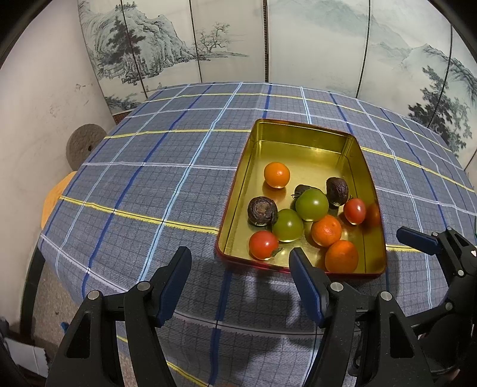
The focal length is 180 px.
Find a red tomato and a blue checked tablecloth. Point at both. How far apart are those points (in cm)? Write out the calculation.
Red tomato: at (263, 245), depth ~ 18.1 cm
Blue checked tablecloth: at (167, 185), depth ~ 27.5 cm
Offset across the image ~ 15.6 cm
Depth offset = 27.5 - 18.1 = 9.4 cm
Straight-line distance = sqrt(offset across the image**2 + depth offset**2) = sqrt(15.6**2 + 9.4**2) = 18.2 cm
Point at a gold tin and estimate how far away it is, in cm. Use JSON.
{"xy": [301, 155], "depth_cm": 29.3}
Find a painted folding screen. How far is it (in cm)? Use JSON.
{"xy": [268, 45], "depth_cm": 62.6}
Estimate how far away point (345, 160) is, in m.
0.284
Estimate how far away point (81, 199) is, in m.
0.272
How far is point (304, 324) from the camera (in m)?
0.149
